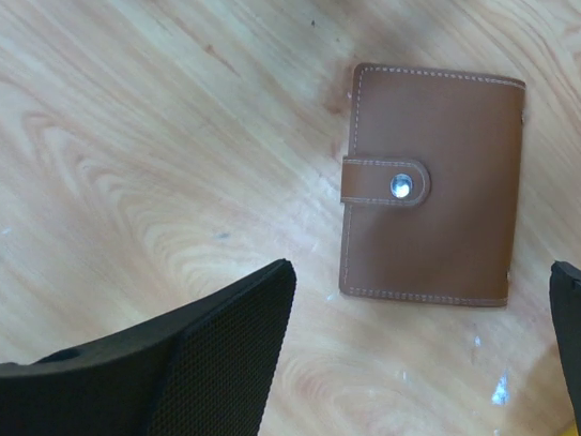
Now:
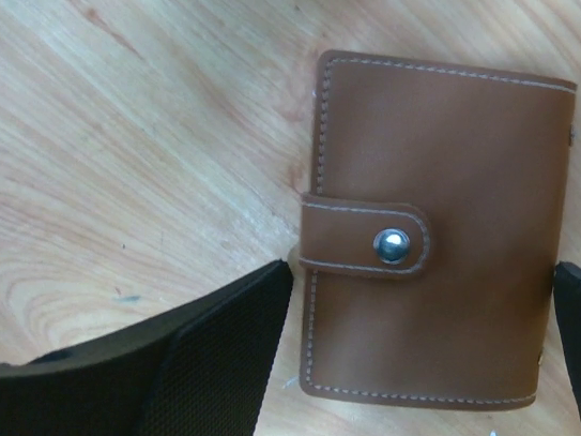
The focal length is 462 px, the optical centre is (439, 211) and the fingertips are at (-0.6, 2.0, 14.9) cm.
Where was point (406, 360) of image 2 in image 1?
[413, 268]
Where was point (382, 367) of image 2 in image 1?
[397, 273]
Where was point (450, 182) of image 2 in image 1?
[439, 144]
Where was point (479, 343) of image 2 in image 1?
[462, 253]
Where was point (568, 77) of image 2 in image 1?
[519, 78]
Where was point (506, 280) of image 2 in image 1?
[478, 210]
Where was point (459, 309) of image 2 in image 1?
[448, 229]
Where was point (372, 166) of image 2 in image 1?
[389, 136]
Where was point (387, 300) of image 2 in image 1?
[398, 222]
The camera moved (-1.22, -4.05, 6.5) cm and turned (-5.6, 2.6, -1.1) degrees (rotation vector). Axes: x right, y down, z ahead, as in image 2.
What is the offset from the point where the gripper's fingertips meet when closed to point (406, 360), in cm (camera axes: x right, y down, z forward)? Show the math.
Same point in image 1: (413, 268)
Lens distortion: small
With the camera's turn undone = (413, 268) rotated by (5.6, -2.6, 1.1) degrees = (391, 222)
Disparity in y = 222 - 360 = -138 px
Pixels from centre = 222 - 211 = 11 px
Depth = (focal length × move down - pixels from centre × move ahead) / disparity = (462 × (-4.05) - 11 × 6.5) / (-138) = (-1871.1 - 71.5) / (-138) = -1942.6 / (-138) = 14.1 cm
Right of the camera = (x - centre x) × depth / focal length = (406 - 439) × 14.1 / 462 = -1.0 cm
Down from the camera = (y - centre y) × depth / focal length = (360 - 211) × 14.1 / 462 = 4.5 cm
Offset = (right, down, depth) - fingertips = (-1.0, 4.5, 14.1) - (-0.6, 2.0, 14.9) = (-0.4, 2.5, -0.8) cm
Between the fingers? maybe
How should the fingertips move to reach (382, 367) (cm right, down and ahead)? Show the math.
Same point in image 1: (397, 273)
Lens distortion: small
With the camera's turn undone = (397, 273) rotated by (5.6, -2.6, 1.1) degrees = (375, 227)
Disparity in y = 227 - 367 = -140 px
Pixels from centre = 227 - 211 = 16 px
Depth = (focal length × move down - pixels from centre × move ahead) / disparity = (462 × (-4.05) - 16 × 6.5) / (-140) = (-1871.1 - 104) / (-140) = -1975.1 / (-140) = 14.1 cm
Right of the camera = (x - centre x) × depth / focal length = (382 - 439) × 14.1 / 462 = -1.7 cm
Down from the camera = (y - centre y) × depth / focal length = (367 - 211) × 14.1 / 462 = 4.8 cm
Offset = (right, down, depth) - fingertips = (-1.7, 4.8, 14.1) - (-0.6, 2.0, 14.9) = (-1.1, 2.8, -0.8) cm
Between the fingers? maybe
